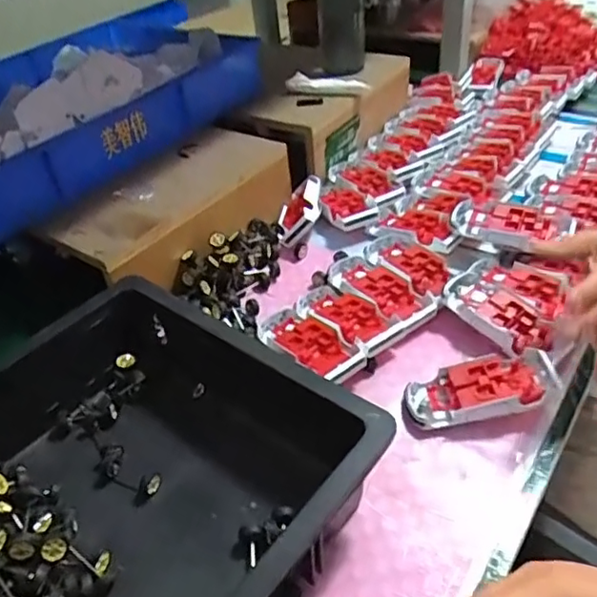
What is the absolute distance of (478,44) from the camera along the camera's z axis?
1.123 meters

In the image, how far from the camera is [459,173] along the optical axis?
79.0cm

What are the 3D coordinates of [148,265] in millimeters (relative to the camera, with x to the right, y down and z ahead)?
(-172, -38, 671)

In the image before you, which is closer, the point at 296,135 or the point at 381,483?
the point at 381,483

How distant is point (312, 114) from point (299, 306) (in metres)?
0.333

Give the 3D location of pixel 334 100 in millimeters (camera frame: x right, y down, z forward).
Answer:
(52, -289, 857)

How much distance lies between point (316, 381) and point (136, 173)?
0.399 metres

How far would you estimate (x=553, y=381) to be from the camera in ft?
1.646

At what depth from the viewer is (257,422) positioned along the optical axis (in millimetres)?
532

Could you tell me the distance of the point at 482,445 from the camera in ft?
1.651

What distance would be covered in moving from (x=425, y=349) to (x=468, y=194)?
26.8 centimetres

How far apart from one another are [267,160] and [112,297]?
1.032ft

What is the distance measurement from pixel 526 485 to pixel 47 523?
14.60 inches

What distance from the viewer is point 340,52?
2.936 feet

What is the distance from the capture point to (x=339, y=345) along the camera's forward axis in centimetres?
56.7

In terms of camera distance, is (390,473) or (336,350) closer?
(390,473)

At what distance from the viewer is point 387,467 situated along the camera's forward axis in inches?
19.26

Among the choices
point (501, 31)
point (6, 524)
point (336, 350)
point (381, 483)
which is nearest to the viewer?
point (6, 524)

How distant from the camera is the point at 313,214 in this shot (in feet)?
2.348

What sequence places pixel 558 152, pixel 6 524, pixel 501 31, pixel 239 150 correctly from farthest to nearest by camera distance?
1. pixel 501 31
2. pixel 558 152
3. pixel 239 150
4. pixel 6 524

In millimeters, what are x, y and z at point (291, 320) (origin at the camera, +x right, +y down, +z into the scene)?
(-8, 24, 620)

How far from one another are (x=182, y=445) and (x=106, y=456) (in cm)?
6.5

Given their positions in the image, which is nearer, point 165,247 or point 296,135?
point 165,247
